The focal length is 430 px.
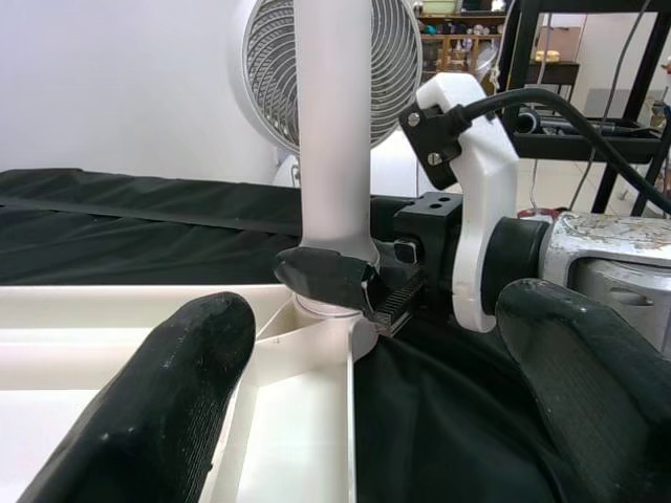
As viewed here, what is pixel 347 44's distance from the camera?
0.22 m

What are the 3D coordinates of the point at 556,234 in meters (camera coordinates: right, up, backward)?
(0.092, 0.007, -0.181)

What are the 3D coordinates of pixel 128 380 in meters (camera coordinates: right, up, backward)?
(-0.032, -0.020, -0.064)

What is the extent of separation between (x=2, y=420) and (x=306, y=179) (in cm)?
21.0

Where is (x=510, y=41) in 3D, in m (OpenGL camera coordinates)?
(0.337, 0.415, -0.846)

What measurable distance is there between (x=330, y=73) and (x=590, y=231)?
146 mm

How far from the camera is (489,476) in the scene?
0.21 meters

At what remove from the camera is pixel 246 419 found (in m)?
0.22

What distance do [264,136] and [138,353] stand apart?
22.07 inches

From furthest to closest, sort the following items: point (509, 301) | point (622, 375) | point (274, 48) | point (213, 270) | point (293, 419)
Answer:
point (274, 48) → point (213, 270) → point (293, 419) → point (509, 301) → point (622, 375)

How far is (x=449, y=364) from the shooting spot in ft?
0.89

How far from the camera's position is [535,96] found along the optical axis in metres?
0.18

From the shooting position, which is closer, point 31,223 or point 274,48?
point 31,223

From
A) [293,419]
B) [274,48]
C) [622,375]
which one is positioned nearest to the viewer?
[622,375]

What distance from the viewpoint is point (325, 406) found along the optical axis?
0.23 m

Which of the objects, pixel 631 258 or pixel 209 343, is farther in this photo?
pixel 631 258

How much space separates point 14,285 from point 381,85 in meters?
0.50

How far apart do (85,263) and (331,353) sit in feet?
0.78

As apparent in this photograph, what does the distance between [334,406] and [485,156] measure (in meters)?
0.15

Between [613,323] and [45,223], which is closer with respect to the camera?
[613,323]

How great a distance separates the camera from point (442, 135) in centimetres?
18.9

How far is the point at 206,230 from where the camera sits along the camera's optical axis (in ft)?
1.32

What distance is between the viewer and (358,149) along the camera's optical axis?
9.47 inches
